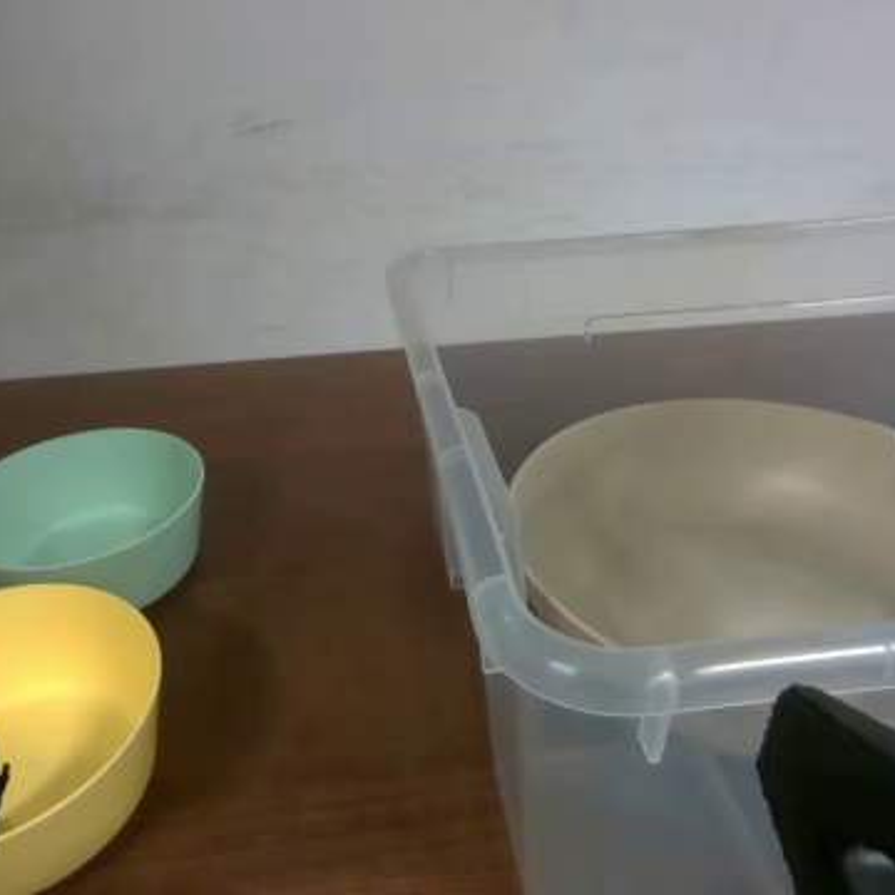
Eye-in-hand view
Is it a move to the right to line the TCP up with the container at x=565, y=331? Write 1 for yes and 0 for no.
1
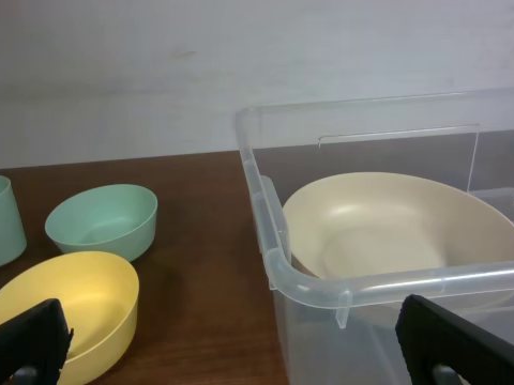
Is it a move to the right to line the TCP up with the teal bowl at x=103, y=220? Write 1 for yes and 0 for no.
0
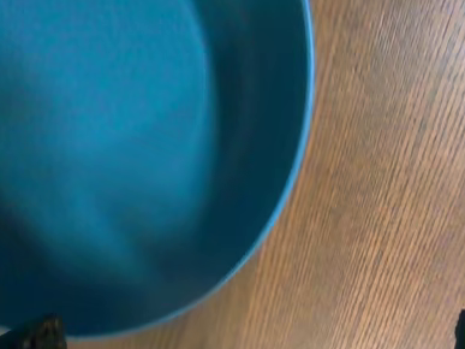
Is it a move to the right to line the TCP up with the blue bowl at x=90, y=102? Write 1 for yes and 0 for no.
0
